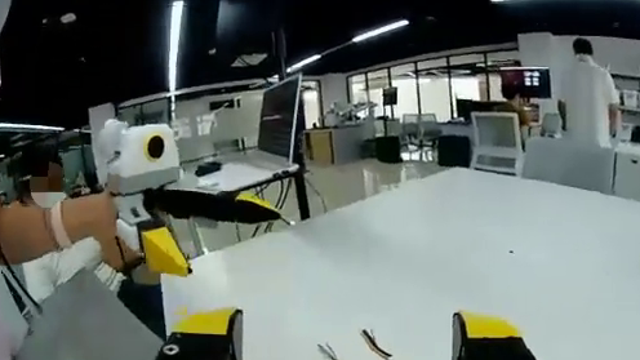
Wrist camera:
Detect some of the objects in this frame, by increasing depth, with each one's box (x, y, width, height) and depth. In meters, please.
black computer monitor: [258, 74, 47, 89], 0.743 m
white office chair: [471, 112, 53, 63], 2.028 m
black computer monitor: [499, 67, 53, 32], 2.426 m
black trash bin: [437, 135, 34, 33], 3.870 m
black computer monitor: [382, 86, 15, 21], 4.703 m
black trash bin: [375, 137, 26, 27], 4.801 m
gray chair: [419, 114, 22, 36], 4.961 m

